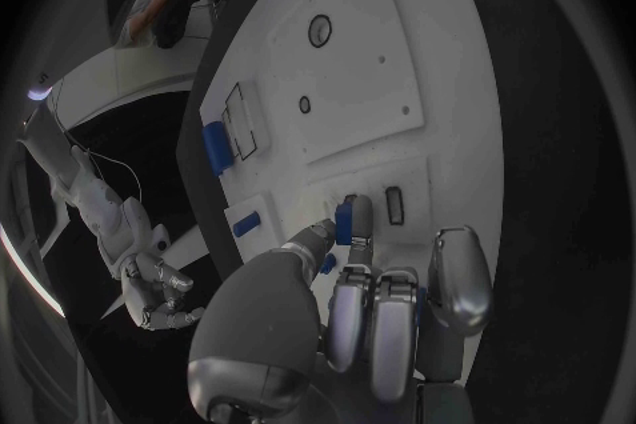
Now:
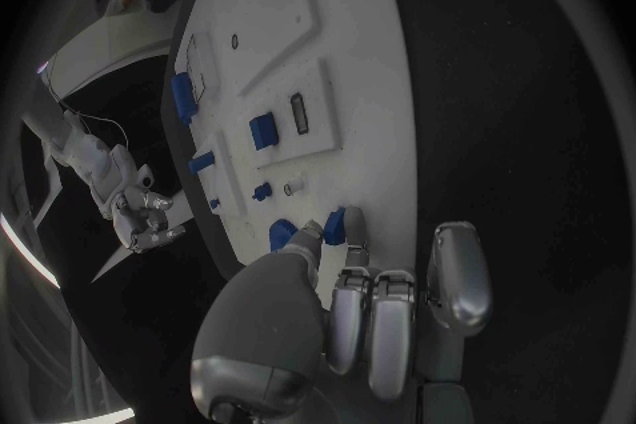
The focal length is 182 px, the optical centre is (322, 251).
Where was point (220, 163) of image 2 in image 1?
[269, 228]
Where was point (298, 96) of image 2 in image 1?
[396, 191]
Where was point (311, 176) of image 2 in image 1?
[393, 261]
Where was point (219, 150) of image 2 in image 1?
[268, 214]
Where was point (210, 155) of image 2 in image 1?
[253, 217]
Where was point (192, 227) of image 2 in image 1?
[205, 265]
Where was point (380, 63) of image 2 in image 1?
[482, 176]
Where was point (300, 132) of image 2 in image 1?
[394, 225]
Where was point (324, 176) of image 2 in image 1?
[409, 263]
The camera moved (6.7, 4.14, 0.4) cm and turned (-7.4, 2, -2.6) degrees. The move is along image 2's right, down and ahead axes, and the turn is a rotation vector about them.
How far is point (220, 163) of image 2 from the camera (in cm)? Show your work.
Match in image 1: (269, 228)
Lens distortion: too large to triangulate
Depth by eye ≈ 22.3 cm
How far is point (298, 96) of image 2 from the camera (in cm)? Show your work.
Match in image 1: (396, 191)
Lens distortion: too large to triangulate
Depth by eye ≈ 11.1 cm
